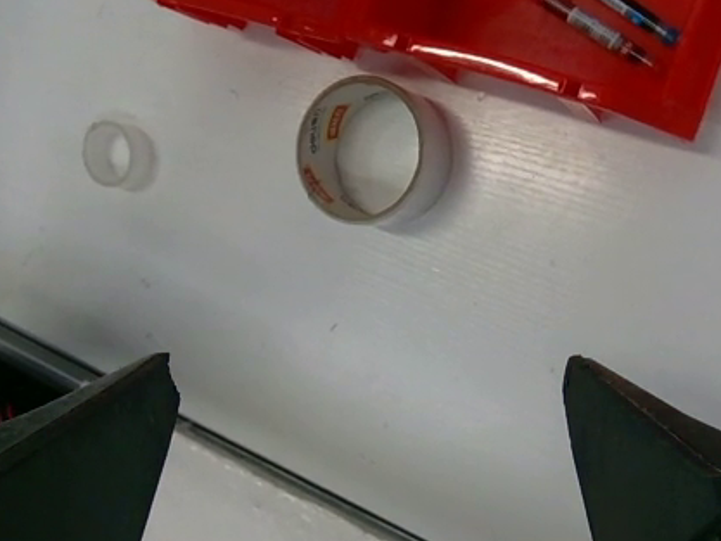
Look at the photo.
[request] Find the depth of pixel x=709, y=146. Write numbers in words.
[reply] fourteen inches
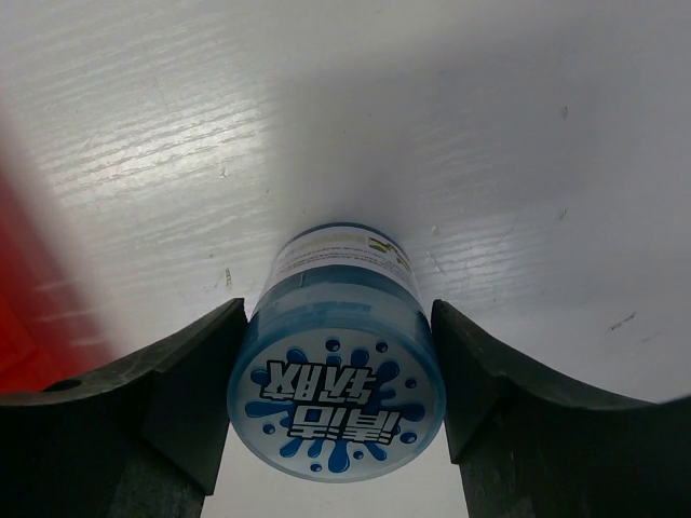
[request] Find the depth of pixel x=213, y=269. Write numbers in words.
[reply] seven inches
